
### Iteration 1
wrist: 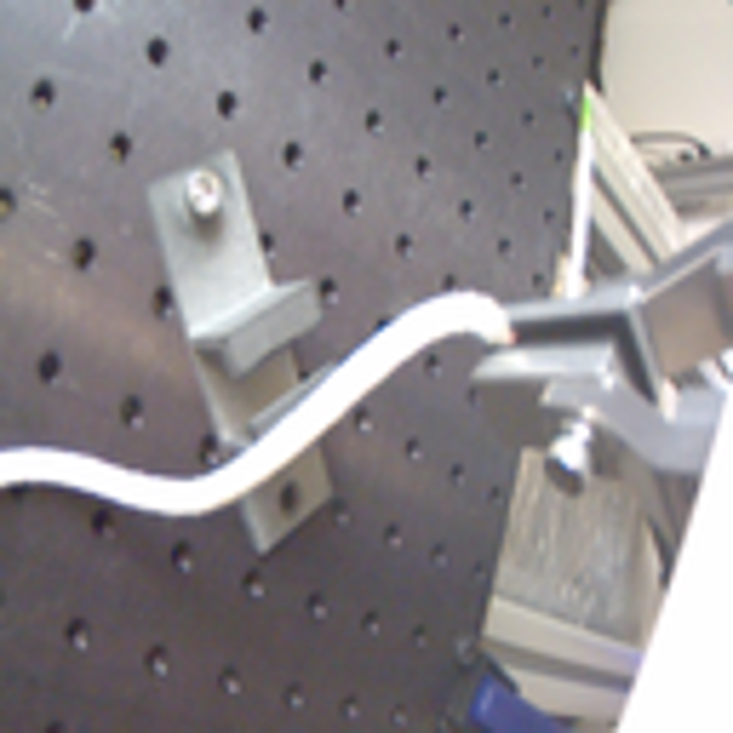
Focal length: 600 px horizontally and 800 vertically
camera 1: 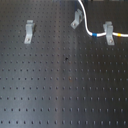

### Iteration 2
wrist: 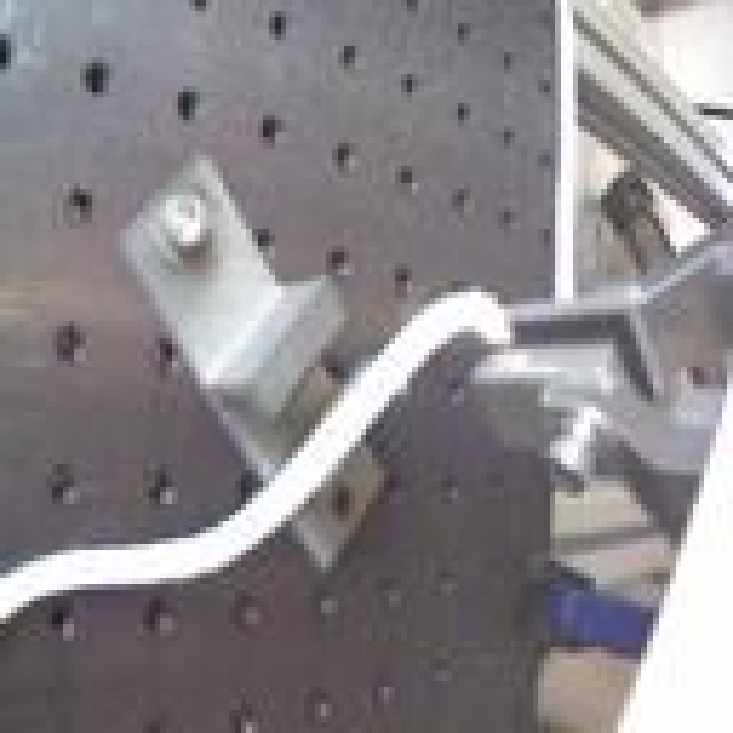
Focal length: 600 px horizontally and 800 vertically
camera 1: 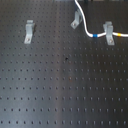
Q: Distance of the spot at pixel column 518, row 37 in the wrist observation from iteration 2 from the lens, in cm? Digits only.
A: 22.5
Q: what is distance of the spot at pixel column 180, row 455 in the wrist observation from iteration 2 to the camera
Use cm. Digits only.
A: 14.2
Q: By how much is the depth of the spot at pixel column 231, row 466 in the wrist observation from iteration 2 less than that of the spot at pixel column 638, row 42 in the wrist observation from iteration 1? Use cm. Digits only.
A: 117.3
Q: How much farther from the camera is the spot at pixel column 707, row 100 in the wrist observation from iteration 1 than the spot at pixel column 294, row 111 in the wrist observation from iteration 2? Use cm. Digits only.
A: 98.6
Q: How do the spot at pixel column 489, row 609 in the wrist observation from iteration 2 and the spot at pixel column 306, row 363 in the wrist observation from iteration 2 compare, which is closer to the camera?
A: spot at pixel column 306, row 363 in the wrist observation from iteration 2
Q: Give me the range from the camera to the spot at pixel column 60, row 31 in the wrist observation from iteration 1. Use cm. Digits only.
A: 13.8
